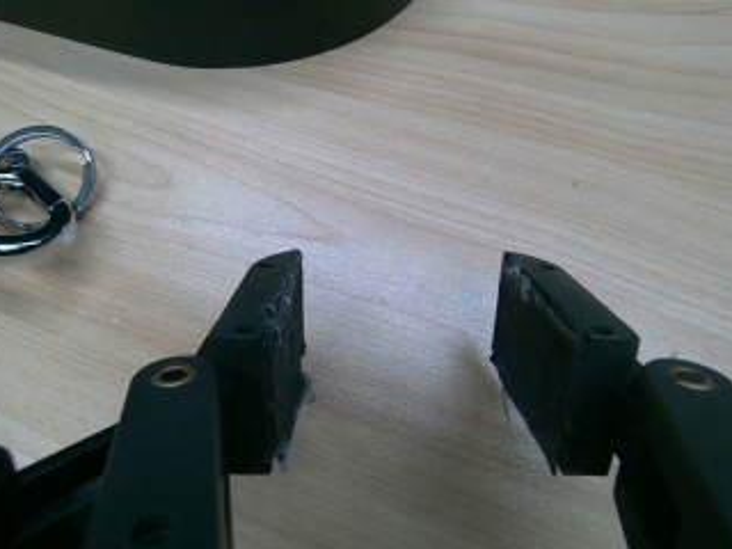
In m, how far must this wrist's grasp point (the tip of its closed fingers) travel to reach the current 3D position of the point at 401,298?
0.008

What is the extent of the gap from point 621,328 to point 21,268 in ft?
0.436

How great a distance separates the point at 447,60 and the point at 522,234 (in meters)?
0.068

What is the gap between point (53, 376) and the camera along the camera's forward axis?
0.359ft

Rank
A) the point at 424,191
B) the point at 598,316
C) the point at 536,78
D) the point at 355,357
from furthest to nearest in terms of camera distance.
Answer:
the point at 536,78 → the point at 424,191 → the point at 355,357 → the point at 598,316

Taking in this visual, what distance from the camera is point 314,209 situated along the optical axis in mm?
132

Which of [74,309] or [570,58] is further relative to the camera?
[570,58]

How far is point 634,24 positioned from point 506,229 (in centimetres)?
10.1

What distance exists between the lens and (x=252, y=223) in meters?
0.130

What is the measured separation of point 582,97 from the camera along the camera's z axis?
0.505 feet

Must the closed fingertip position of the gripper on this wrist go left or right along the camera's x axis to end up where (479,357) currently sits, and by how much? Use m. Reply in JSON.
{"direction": "right", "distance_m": 0.018}

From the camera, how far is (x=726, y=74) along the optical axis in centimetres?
16.0

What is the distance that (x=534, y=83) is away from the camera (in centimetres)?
15.6

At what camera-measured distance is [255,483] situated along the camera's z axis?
0.101m

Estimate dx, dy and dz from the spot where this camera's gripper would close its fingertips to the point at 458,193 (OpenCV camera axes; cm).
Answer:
(1.8, -2.9, 2.3)

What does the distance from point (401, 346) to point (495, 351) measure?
21 millimetres

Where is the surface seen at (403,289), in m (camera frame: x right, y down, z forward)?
(0.009, 0.004, 0.122)

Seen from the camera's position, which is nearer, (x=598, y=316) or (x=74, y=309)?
(x=598, y=316)

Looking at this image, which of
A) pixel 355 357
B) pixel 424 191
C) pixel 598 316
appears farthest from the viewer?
pixel 424 191

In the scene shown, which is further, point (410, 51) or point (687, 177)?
point (410, 51)

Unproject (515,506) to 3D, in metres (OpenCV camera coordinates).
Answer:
(0.030, 0.047, 0.100)

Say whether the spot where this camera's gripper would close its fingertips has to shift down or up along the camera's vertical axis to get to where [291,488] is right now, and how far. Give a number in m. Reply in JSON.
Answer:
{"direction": "down", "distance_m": 0.037}

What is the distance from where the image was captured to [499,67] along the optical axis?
0.523 feet

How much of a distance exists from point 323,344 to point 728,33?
0.175m

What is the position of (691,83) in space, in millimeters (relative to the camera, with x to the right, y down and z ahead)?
(104, -61, 158)

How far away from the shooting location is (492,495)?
101mm

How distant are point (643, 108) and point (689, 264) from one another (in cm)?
5.4
